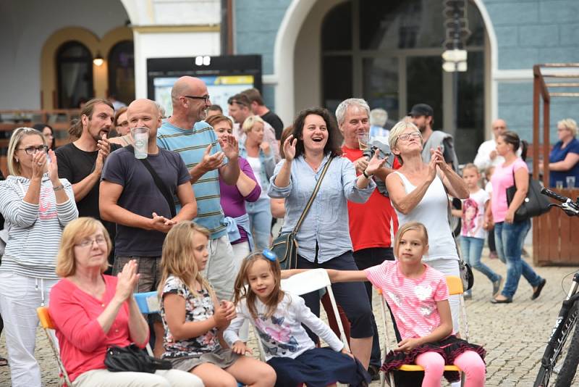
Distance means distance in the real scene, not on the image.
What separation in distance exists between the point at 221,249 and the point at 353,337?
1.03 m

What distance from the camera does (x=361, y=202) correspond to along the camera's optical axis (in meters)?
13.2

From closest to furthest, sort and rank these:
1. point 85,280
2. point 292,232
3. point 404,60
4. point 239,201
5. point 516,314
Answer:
point 85,280
point 292,232
point 239,201
point 516,314
point 404,60

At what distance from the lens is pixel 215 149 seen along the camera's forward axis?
13.6 m

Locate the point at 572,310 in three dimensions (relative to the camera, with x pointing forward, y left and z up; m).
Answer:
(12.49, -1.62, -0.67)

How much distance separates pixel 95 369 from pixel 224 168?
11.2ft

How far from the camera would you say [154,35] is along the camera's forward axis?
36.1 meters

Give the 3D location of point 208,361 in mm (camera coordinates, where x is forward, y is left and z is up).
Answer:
(11375, 421, -874)

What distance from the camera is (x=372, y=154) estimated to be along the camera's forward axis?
44.8ft

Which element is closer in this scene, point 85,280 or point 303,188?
point 85,280

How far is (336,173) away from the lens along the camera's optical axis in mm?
13437

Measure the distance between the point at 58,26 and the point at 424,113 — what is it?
25377mm

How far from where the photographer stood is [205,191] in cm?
1366

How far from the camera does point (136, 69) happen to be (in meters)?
36.1

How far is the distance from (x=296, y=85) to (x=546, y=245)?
1604cm

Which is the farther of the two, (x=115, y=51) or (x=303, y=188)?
(x=115, y=51)

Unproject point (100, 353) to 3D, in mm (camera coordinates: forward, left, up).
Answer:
(10859, 938, -794)

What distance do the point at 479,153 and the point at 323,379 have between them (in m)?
20.4

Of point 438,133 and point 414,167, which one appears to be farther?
point 438,133

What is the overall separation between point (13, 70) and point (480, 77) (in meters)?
10.5

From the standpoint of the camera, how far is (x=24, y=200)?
42.8 ft

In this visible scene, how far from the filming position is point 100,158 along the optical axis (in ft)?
45.7

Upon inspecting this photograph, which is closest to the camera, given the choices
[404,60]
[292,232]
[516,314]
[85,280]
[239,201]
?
[85,280]
